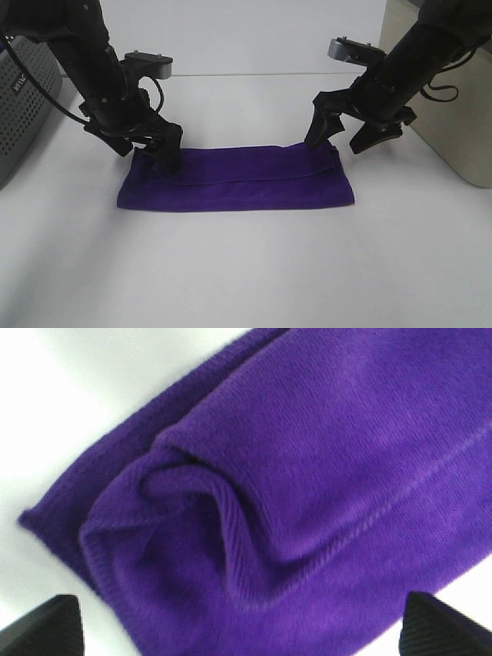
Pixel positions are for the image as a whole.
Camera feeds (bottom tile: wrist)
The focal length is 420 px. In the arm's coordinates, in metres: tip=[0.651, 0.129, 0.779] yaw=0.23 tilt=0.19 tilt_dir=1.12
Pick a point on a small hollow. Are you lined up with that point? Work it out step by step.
Small hollow: pixel (198, 511)
Where the gripper would land: (225, 565)
Gap right in the picture ≈ -0.011 m
Gap up in the picture ≈ 0.020 m
Picture right, in the arm's axes = (cos(yaw), sin(yaw)) = (cos(0.23), sin(0.23)) = (0.974, 0.228)
Picture up, in the arm's axes = (-sin(yaw), cos(yaw)) = (-0.228, 0.974)
Move = gap right × picture right + gap up × picture up = -0.011 × (0.974, 0.228) + 0.020 × (-0.228, 0.974) = (-0.015, 0.017) m
Goal = tip + move = (0.651, 0.129) + (-0.015, 0.017) = (0.636, 0.146) m
Length of the move = √((-0.015)² + 0.017²) = 0.023 m
Lined up (within 0.02 m)? 0.023 ≥ 0.02, so no
